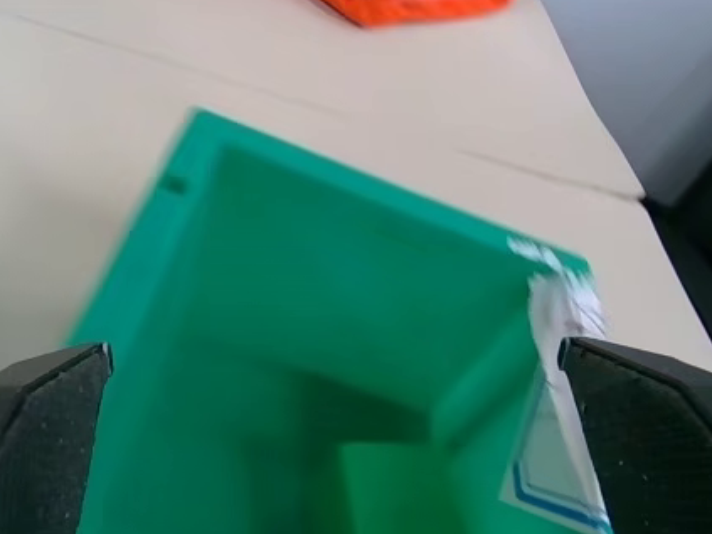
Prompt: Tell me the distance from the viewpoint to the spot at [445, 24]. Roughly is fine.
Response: It's about 0.53m away.

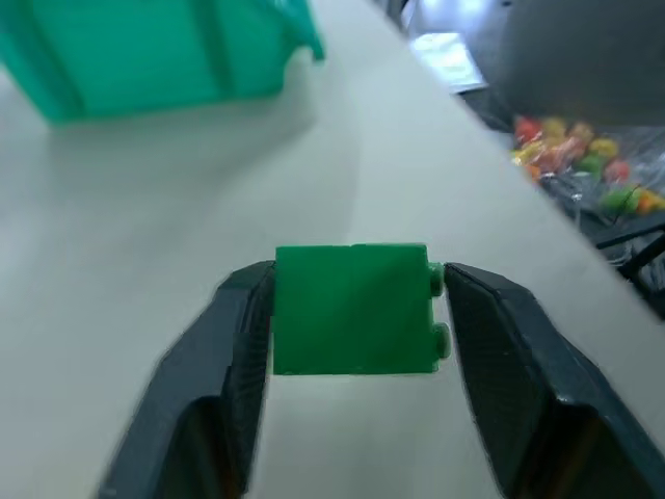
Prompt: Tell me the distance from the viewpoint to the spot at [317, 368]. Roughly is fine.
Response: It's about 0.10m away.

